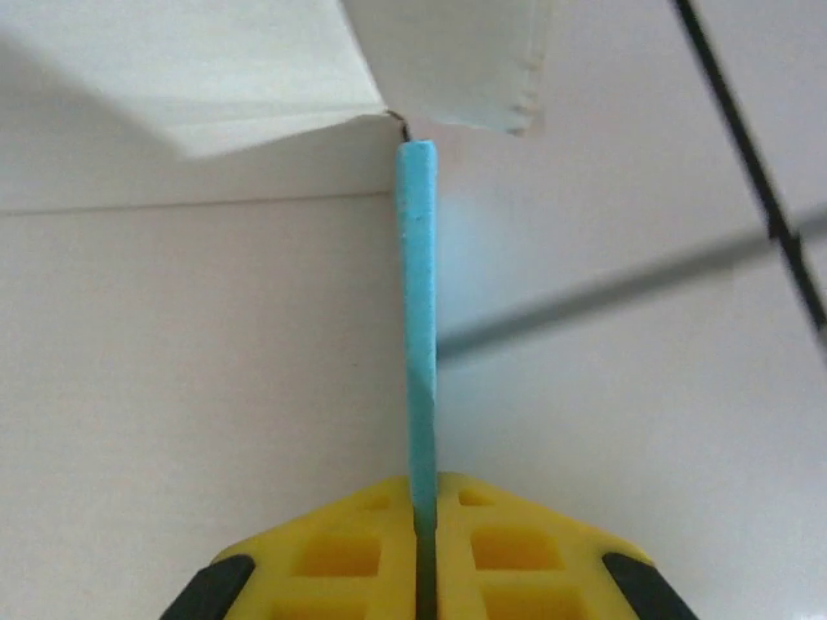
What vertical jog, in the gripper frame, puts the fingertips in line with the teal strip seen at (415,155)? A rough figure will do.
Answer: up by 6 cm
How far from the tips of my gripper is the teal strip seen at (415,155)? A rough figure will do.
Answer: 6 cm
